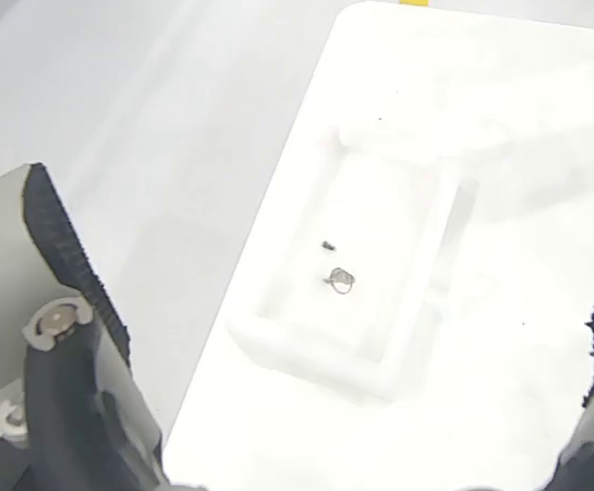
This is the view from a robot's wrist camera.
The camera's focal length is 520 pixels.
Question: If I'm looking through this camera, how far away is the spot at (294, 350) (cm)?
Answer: Its depth is about 50.7 centimeters.

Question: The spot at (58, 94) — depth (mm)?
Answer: 1643 millimeters.

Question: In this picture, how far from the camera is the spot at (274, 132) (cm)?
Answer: Depth: 146.3 centimeters.

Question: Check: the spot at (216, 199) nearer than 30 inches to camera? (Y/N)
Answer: N

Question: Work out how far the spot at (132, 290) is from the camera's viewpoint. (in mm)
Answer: The depth is 1269 millimeters.

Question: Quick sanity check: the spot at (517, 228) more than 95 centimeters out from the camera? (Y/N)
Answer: N

